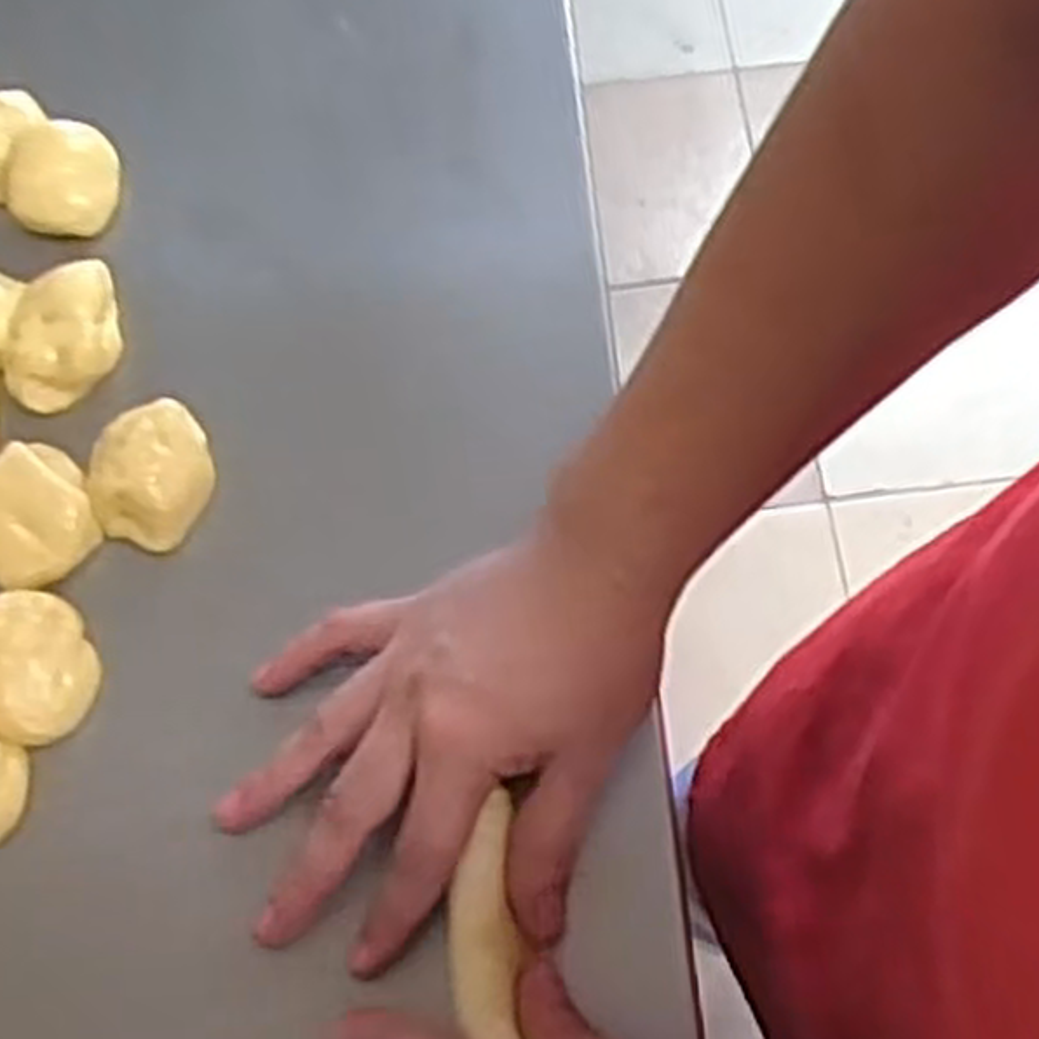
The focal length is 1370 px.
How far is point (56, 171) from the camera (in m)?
0.59
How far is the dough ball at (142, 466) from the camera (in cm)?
54.4
